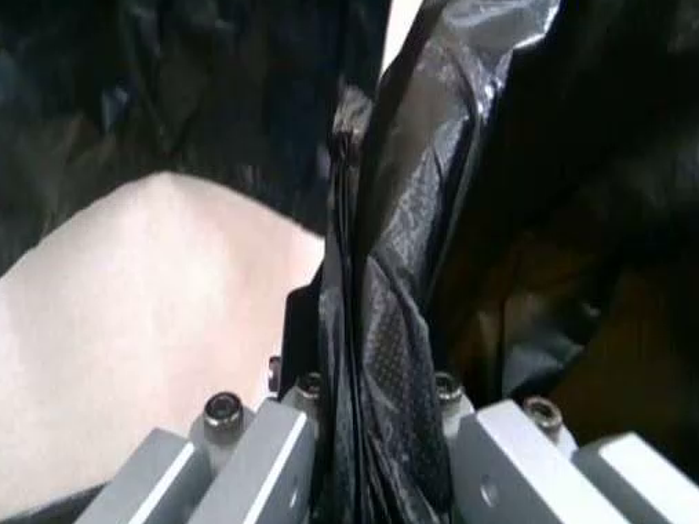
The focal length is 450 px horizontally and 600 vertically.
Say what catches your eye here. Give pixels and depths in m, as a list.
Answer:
- garbage bag (386,401): 0.092 m

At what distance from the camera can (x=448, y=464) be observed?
0.09 meters

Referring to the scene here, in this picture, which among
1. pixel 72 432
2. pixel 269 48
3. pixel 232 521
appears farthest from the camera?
pixel 72 432

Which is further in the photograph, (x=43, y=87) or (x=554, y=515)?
(x=43, y=87)

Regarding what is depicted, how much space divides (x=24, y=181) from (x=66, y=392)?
19.8 cm

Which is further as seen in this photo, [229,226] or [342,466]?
[229,226]

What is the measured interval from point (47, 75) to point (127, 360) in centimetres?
22.2

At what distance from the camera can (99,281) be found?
353 mm

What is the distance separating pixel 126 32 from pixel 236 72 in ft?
0.25

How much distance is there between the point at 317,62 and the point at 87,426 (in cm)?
33.1

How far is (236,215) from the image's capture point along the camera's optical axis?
403 mm

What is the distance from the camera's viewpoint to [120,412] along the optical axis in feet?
1.36

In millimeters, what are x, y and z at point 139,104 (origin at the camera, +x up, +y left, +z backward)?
(86, 152, -312)

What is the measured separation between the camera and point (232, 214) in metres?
0.40

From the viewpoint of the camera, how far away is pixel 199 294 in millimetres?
413

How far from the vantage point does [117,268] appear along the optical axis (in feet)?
1.18

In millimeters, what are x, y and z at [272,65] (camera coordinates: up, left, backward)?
(104, 55, -315)

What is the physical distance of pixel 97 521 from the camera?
6.3cm
